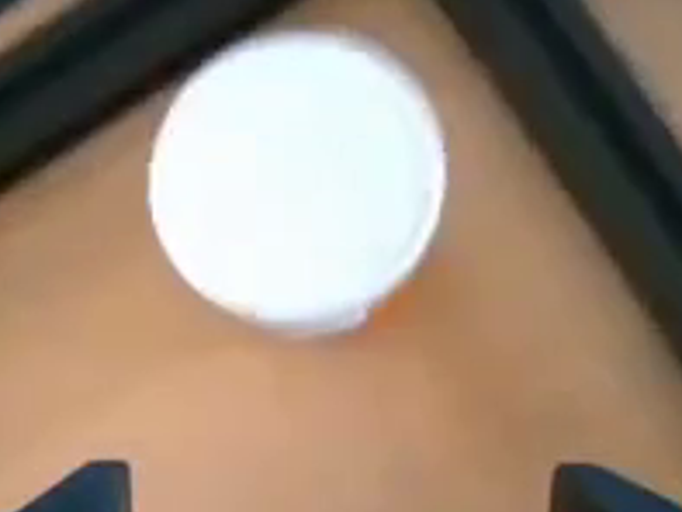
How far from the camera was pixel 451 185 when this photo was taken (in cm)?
23.7

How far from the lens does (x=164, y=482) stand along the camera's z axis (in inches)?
9.17

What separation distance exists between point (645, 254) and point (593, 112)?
0.095 ft

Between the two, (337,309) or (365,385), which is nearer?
(337,309)

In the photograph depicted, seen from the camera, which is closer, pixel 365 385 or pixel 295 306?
pixel 295 306

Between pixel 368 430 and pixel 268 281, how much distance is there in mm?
70

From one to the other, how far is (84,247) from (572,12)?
112 mm

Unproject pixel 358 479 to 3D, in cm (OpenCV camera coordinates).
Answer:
(0.3, 4.6, 22.9)

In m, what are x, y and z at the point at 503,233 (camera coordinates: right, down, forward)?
(0.033, -0.004, 0.234)

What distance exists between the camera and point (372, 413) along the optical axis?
0.23 metres

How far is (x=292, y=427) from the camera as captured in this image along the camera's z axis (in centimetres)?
23.2

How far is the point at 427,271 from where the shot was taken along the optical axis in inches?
9.24

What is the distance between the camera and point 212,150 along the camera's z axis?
0.568 ft

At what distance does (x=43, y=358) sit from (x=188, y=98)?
9.0 cm

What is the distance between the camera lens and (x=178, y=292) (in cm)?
23.9

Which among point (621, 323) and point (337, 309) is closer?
point (337, 309)

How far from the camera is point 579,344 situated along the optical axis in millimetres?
229

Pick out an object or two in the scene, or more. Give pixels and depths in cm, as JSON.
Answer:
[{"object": "white-capped orange bottle", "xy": [299, 185], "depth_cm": 17.2}]
